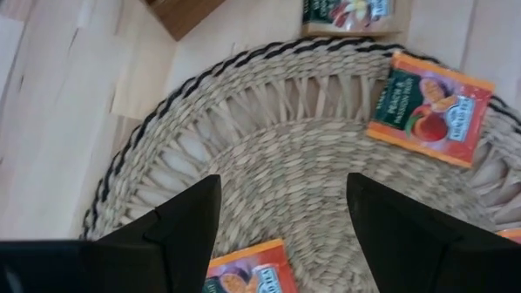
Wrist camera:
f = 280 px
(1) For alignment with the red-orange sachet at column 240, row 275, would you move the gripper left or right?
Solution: Left
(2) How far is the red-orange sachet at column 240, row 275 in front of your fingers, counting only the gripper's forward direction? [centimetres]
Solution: 5.7 cm
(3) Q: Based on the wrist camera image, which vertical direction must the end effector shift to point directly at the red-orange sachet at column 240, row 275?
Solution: Down
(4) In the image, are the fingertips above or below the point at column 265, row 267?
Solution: Above
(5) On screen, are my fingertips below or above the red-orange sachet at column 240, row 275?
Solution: Above
